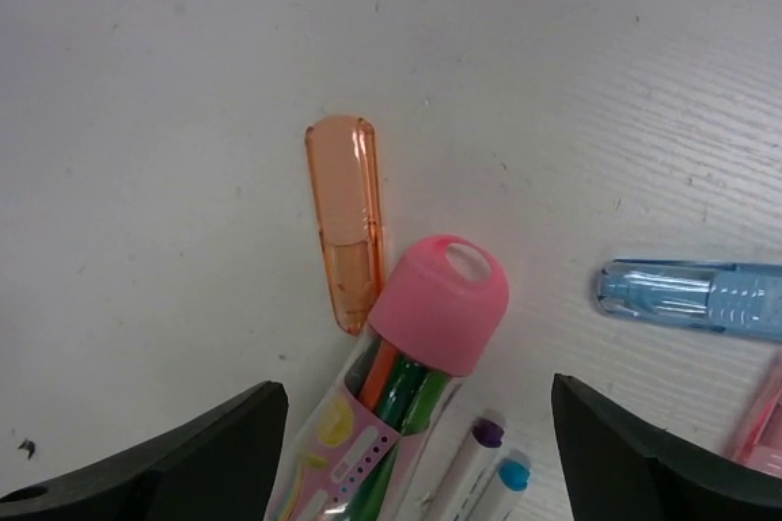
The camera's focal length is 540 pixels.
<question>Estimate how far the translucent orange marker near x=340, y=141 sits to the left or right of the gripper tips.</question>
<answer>Left by 3.1 centimetres.</answer>
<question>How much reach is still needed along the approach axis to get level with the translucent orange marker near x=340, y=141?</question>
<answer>10.1 centimetres.</answer>
